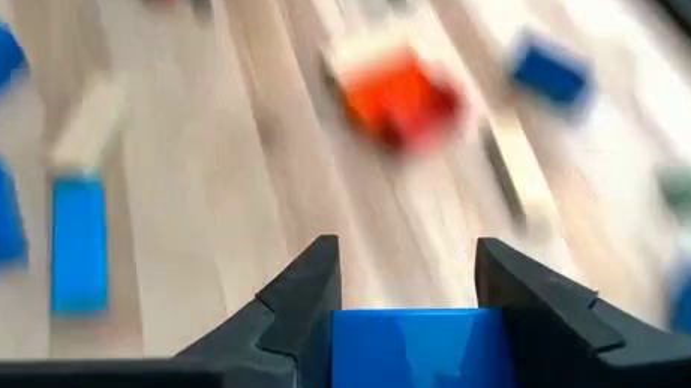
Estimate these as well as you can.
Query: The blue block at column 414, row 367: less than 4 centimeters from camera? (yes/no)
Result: No.
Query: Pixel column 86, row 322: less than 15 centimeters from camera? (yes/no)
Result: No.
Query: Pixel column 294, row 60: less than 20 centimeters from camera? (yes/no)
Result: No.
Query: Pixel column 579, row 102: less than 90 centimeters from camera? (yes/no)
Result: Yes.
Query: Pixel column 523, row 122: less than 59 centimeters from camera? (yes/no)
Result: Yes.
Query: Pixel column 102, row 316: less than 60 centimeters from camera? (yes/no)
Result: Yes.
